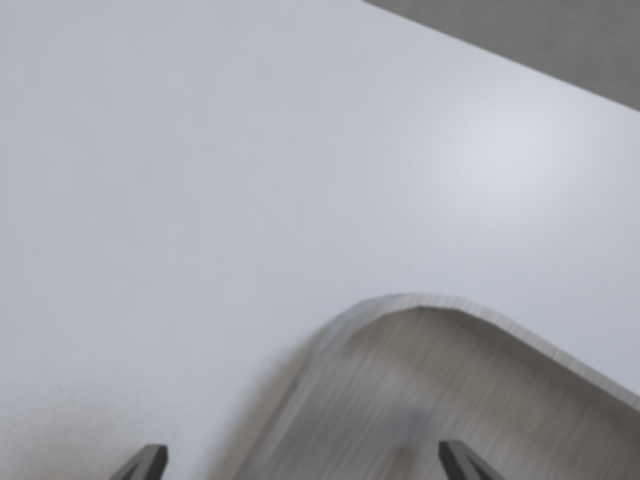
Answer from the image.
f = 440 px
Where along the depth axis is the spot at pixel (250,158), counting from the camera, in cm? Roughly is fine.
From the lens, the spot at pixel (250,158) is about 17 centimetres away.
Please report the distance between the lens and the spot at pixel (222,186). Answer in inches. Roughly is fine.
The spot at pixel (222,186) lies at roughly 7 inches from the camera.
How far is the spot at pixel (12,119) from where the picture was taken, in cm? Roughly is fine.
From the viewpoint of this photo, the spot at pixel (12,119) is 17 centimetres away.
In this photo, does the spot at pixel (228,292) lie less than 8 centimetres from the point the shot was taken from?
No
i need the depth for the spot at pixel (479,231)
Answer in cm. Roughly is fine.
The z-distance from the camera to the spot at pixel (479,231) is 16 centimetres.
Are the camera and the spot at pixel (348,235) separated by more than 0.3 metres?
No
